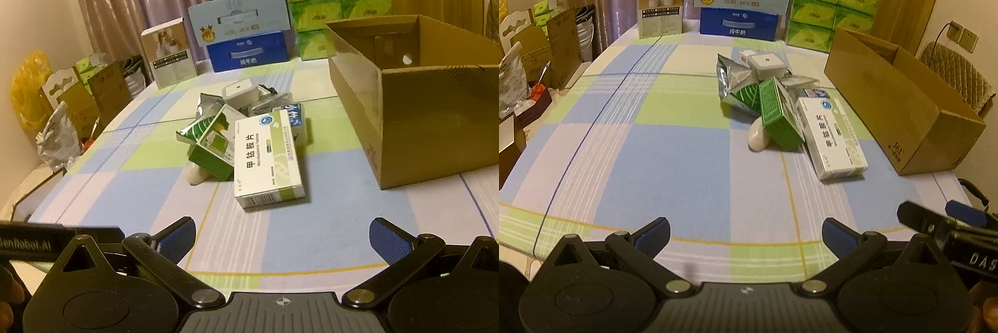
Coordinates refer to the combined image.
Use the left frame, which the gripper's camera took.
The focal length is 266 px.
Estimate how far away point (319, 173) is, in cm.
31.5
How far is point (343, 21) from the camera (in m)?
0.459
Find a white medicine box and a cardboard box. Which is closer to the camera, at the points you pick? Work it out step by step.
White medicine box: pixel (267, 159), depth ≈ 29.5 cm
Cardboard box: pixel (457, 124), depth ≈ 22.2 cm
Depths: 22.2 < 29.5
Closer: cardboard box
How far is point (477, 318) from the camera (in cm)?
4.0
